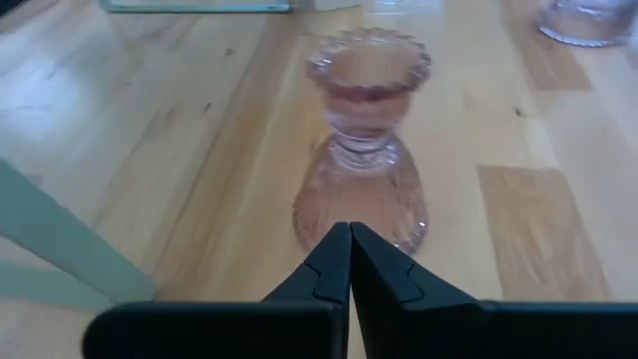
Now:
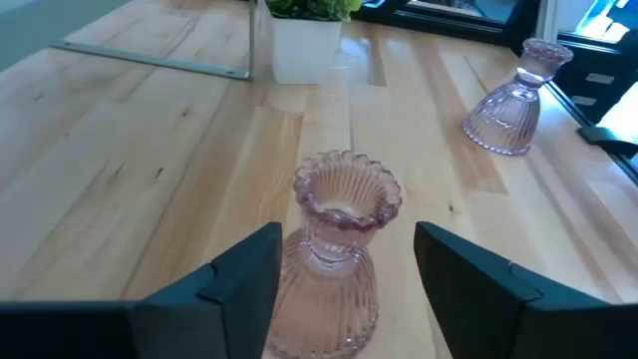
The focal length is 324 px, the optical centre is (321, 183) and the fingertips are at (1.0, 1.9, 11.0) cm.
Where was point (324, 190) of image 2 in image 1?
[349, 72]
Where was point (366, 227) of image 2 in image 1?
[398, 91]
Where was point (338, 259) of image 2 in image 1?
[373, 148]
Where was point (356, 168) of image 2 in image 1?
[383, 44]
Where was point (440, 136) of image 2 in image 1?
[507, 39]
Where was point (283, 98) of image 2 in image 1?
[324, 24]
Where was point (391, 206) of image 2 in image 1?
[421, 68]
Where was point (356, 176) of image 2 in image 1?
[383, 52]
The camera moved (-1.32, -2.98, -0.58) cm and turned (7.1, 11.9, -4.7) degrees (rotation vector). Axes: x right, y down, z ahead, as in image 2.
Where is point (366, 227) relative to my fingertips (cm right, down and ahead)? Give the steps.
In image 1: (398, 91)
Lens distortion: small
With the camera's turn undone = (398, 91) rotated by (-7.1, -11.9, 4.7) degrees = (333, 139)
Parallax in y = 139 - 227 = -88 px
Pixels from centre = 139 - 183 = -44 px
Depth = (focal length * move down - pixels from centre * move ahead) / parallax = (324 * (-2.98) - (-44) * (-0.58)) / (-88) = (-965.52 - 25.52) / (-88) = -991.04 / (-88) = 11.3 cm
Right of the camera = (x - centre x) * depth / focal length = (366 - 321) * 11.3 / 324 = 1.6 cm
Down from the camera = (y - centre y) * depth / focal length = (227 - 183) * 11.3 / 324 = 1.5 cm
From the fingertips = (right, down, depth) - fingertips = (1.6, 1.5, 11.3) - (1.0, 1.9, 11.0) = (0.6, -0.4, 0.3) cm
Would the fingertips close on that exact spot? yes
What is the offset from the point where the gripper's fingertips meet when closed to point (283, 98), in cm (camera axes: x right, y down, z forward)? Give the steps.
In image 1: (324, 24)
Lens distortion: small
With the camera's turn undone = (324, 24) rotated by (-7.1, -11.9, 4.7) degrees = (269, 67)
Parallax in y = 67 - 98 = -31 px
Pixels from centre = 67 - 183 = -116 px
Depth = (focal length * move down - pixels from centre * move ahead) / parallax = (324 * (-2.98) - (-116) * (-0.58)) / (-31) = (-965.52 - 67.28) / (-31) = -1032.8 / (-31) = 33.3 cm
Right of the camera = (x - centre x) * depth / focal length = (283 - 321) * 33.3 / 324 = -3.9 cm
Down from the camera = (y - centre y) * depth / focal length = (98 - 183) * 33.3 / 324 = -8.7 cm
From the fingertips = (right, down, depth) - fingertips = (-3.9, -8.7, 33.3) - (1.0, 1.9, 11.0) = (-4.9, -10.6, 22.3) cm
Would the fingertips close on that exact spot? no
